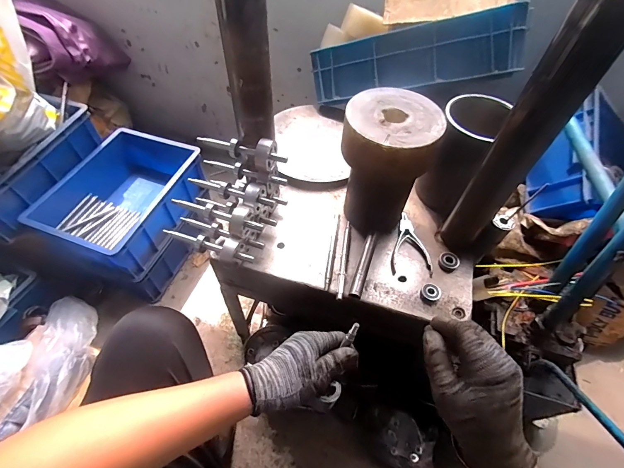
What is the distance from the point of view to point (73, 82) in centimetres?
104.6

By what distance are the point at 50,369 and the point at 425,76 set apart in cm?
101.4

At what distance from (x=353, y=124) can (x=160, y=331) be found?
0.41 m

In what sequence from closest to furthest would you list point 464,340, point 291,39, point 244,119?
1. point 464,340
2. point 244,119
3. point 291,39

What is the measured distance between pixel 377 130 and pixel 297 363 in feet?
1.08

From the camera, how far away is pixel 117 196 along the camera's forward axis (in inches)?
40.74

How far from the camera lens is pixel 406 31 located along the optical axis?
0.68 m

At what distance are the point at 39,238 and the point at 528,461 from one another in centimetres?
105.9

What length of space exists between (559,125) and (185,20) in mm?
1102

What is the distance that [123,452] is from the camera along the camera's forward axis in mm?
325

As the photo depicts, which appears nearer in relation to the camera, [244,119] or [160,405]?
[160,405]

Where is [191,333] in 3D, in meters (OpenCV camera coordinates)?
(-0.195, 0.161, 0.535)

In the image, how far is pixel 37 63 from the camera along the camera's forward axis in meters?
0.88

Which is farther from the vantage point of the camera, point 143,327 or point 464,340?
point 143,327

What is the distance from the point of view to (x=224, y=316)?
0.98 meters

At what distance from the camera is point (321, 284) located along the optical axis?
56.0 centimetres

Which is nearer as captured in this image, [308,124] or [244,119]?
[244,119]

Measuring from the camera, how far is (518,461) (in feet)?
1.02

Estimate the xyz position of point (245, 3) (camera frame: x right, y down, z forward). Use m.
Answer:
(-0.079, -0.275, 0.396)

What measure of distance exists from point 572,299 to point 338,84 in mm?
624

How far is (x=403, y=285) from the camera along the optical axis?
57.5 centimetres

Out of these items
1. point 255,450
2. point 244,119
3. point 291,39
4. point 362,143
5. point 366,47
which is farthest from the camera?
point 291,39

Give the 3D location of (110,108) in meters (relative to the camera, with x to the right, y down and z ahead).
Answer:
(-0.742, -0.462, 1.216)
